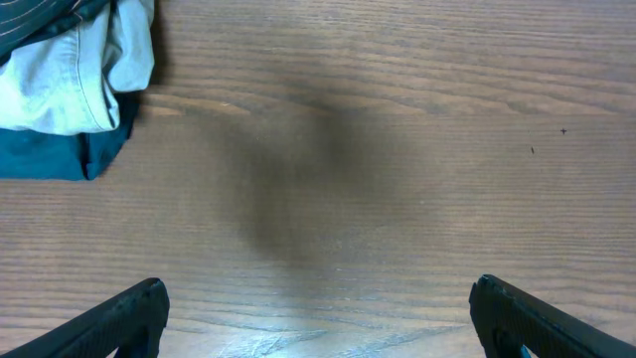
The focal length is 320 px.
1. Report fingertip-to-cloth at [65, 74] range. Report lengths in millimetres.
243
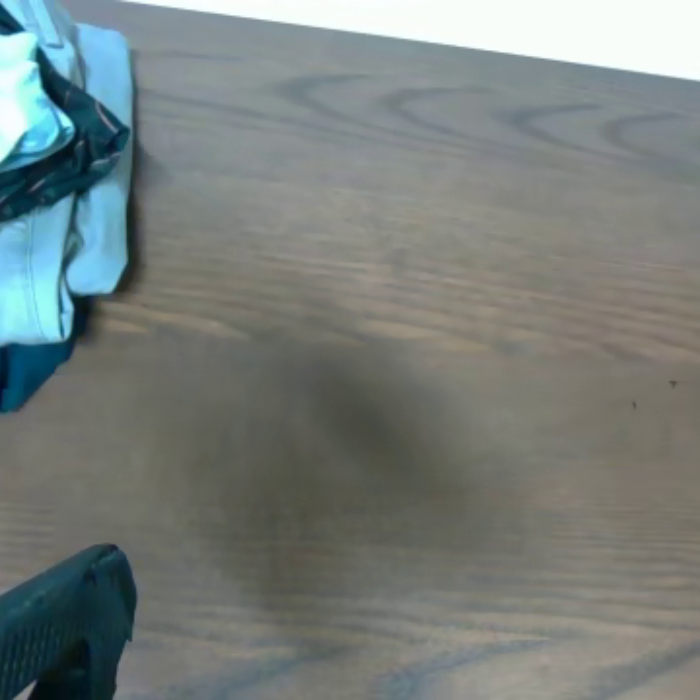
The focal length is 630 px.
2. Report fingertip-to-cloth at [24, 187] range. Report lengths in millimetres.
352
